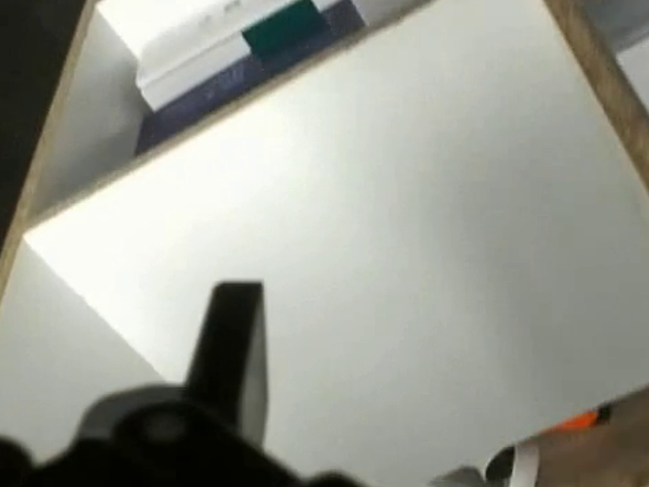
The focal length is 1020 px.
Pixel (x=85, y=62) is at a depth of 69.3cm.
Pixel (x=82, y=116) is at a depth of 66.7cm.
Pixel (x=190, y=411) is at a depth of 11.4cm.
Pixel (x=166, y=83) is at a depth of 70.3cm.
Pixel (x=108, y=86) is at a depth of 70.6cm.
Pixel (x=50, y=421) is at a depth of 46.4cm.
